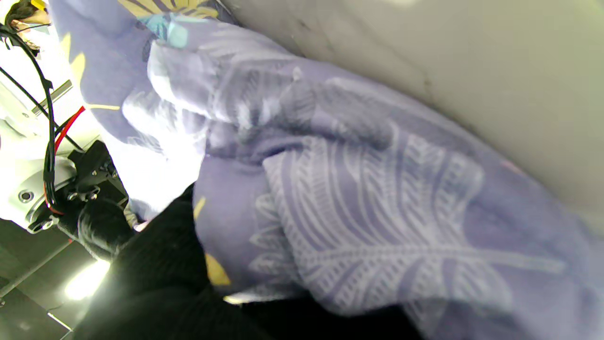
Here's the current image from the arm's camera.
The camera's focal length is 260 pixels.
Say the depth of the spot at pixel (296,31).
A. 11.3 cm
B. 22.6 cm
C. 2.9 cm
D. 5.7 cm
A
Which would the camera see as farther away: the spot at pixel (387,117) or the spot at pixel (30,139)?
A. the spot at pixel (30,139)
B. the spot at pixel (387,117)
A
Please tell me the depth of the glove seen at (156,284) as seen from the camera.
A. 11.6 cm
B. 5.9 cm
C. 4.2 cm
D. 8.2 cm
B
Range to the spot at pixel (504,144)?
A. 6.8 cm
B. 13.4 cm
A
